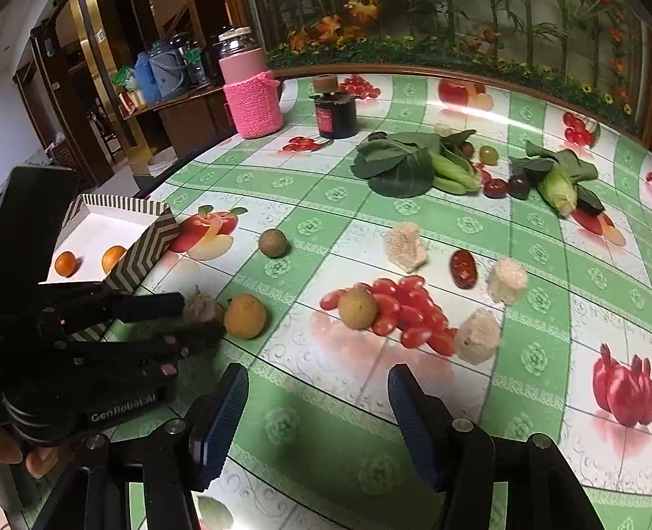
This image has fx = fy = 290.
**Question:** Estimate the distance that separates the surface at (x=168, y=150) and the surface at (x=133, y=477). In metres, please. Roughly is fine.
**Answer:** 2.15

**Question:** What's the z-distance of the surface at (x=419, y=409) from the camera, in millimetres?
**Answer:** 82

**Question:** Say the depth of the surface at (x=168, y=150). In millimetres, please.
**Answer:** 1713

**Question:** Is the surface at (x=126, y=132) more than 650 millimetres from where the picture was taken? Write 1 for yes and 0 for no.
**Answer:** 1

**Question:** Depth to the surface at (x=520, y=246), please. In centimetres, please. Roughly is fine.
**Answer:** 21

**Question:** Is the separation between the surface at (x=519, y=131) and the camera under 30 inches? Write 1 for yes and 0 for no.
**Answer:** 1

